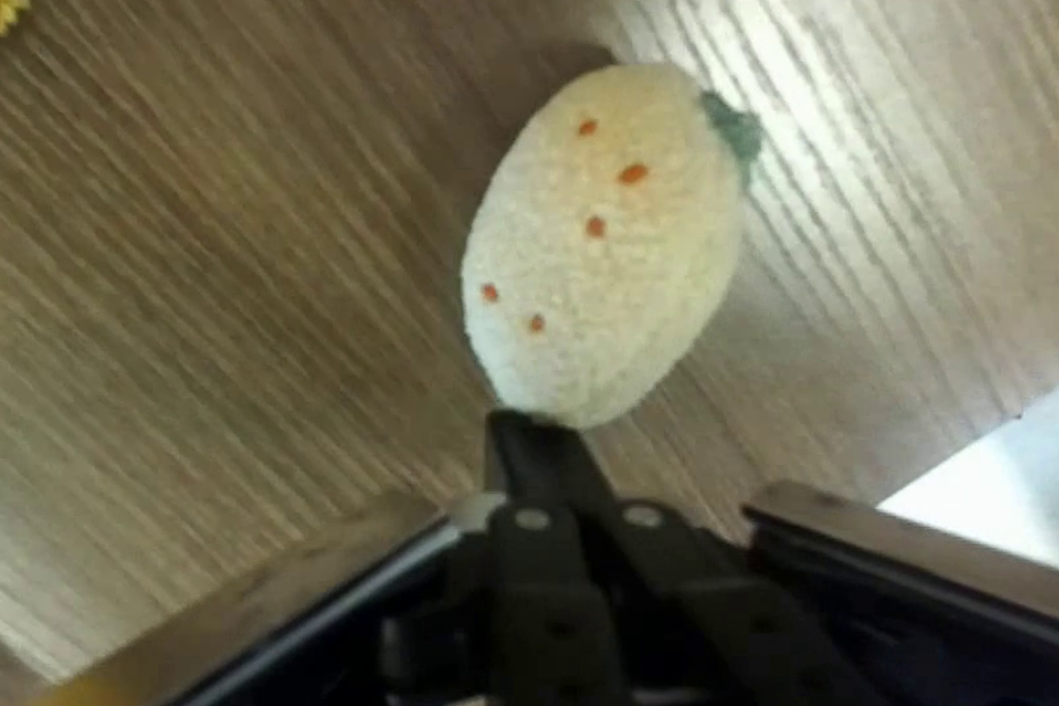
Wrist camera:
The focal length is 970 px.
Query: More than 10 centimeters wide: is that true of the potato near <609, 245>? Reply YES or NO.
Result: NO
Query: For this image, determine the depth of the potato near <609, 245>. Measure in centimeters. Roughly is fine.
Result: That's 14 centimeters.
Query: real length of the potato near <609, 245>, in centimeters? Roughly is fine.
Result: Looks like 6 centimeters.
